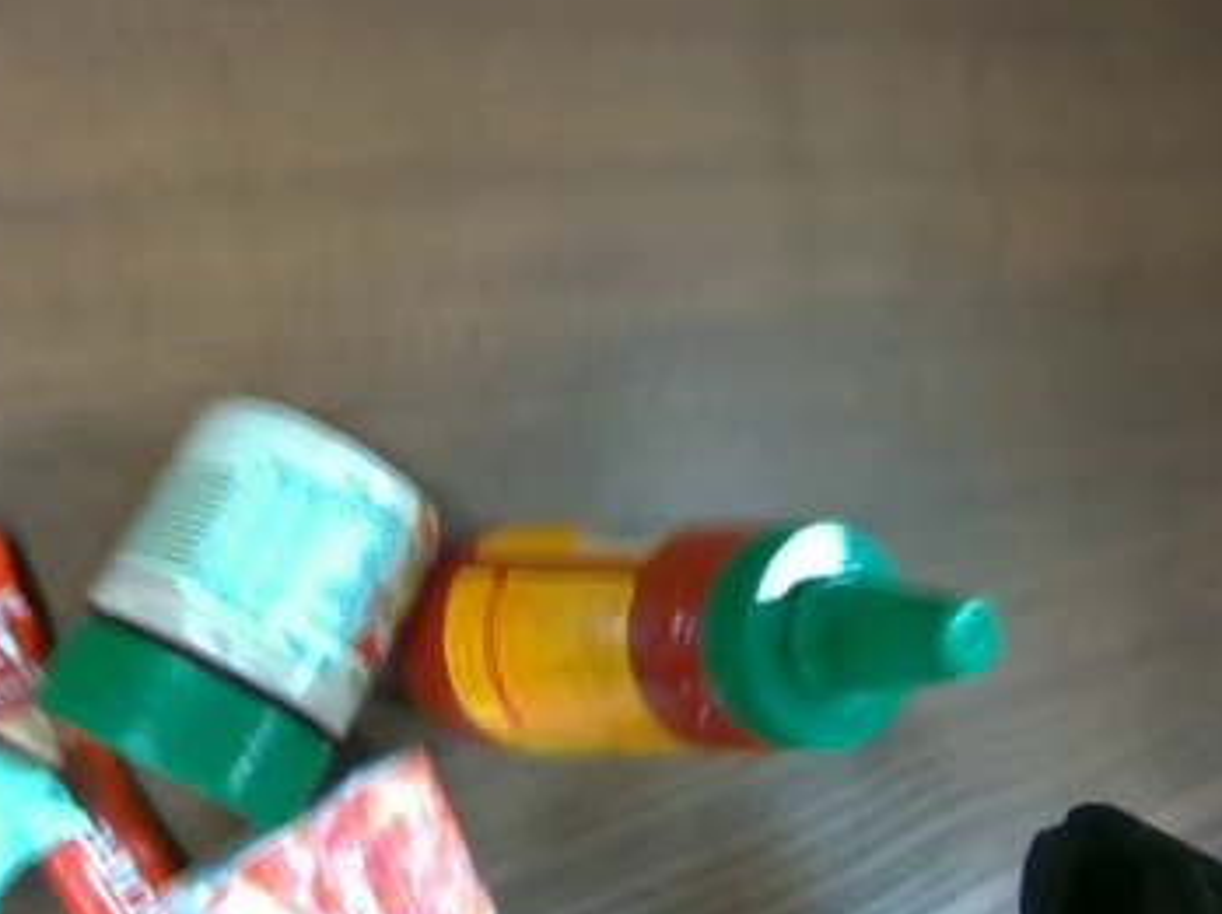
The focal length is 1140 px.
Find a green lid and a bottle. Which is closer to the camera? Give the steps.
Green lid: at (162, 709), depth ≈ 23.3 cm
Bottle: at (730, 639), depth ≈ 20.6 cm
Compare the depths: 20.6 < 23.3
Closer: bottle
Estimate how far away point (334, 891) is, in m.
0.273
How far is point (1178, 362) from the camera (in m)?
0.496
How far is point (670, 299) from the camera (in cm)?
37.7
